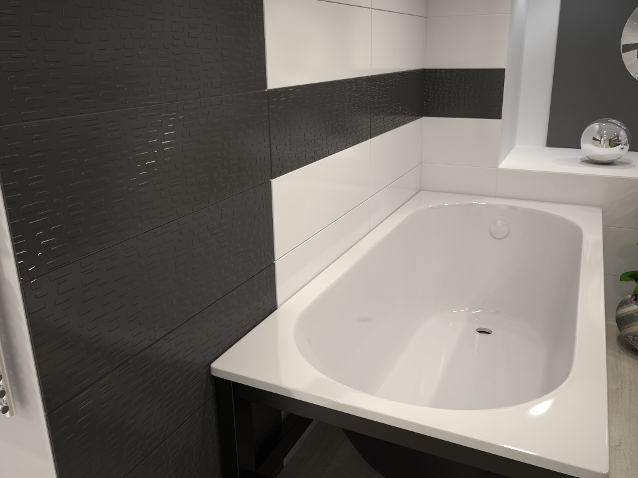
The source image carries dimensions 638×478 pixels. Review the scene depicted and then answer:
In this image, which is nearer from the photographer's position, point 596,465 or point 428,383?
point 596,465

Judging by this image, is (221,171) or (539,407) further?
(221,171)

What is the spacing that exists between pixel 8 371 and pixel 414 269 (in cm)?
224

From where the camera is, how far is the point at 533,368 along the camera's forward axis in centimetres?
265

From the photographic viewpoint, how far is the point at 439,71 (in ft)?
10.5

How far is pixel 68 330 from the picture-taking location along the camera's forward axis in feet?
3.63

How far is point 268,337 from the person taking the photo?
5.58ft

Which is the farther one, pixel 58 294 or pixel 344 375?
pixel 344 375

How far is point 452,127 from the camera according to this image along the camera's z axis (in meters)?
3.24

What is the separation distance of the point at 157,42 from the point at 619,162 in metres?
2.97

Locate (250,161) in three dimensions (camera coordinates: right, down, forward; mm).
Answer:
(-204, -176, 1638)

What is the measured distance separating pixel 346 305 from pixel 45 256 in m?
1.35

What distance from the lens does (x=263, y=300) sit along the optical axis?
1.80 metres

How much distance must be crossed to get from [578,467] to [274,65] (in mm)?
1324

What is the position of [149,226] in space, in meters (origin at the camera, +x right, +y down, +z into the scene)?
(-0.39, 0.01, 1.28)

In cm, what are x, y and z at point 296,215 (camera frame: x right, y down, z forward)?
(-8, -2, 195)

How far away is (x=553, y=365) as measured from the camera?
7.77ft

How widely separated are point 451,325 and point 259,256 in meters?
1.69

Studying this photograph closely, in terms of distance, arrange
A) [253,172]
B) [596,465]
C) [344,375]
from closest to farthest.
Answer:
[596,465] < [253,172] < [344,375]

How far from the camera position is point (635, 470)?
2.06 meters

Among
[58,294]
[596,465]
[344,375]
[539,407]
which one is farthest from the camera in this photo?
[344,375]

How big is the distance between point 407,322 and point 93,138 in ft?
7.02

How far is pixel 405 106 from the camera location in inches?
116
